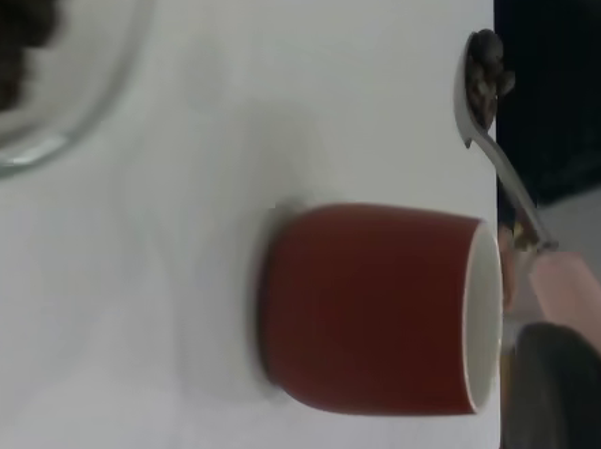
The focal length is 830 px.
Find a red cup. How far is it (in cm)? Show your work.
Pixel: (382, 295)
Edge pixels: (380, 207), (380, 414)
Size in pixels = 414 - 207 = 207 px
Physical size: about 8.6 cm
Distance = focal length * physical size / size in pixels = 830 * 8.6 / 207 = 34.5 cm
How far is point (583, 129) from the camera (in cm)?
137.9
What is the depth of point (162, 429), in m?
0.289
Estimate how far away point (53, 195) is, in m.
0.238
